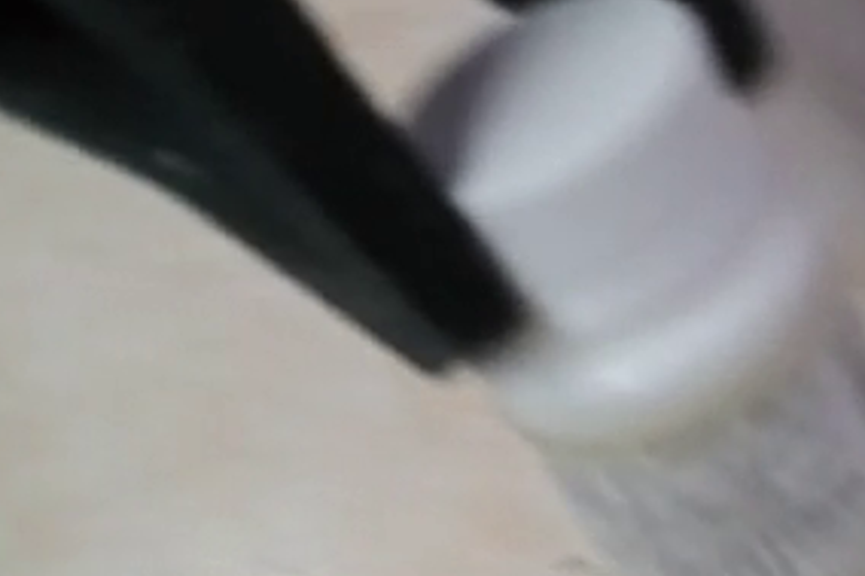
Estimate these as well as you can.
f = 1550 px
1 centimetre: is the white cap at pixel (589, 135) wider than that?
Yes
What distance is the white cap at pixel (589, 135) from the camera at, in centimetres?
Close to 11.1 centimetres.
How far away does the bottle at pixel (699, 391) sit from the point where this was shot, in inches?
4.6 inches from the camera.
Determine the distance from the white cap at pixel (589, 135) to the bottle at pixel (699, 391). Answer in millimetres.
Looks like 22 millimetres.
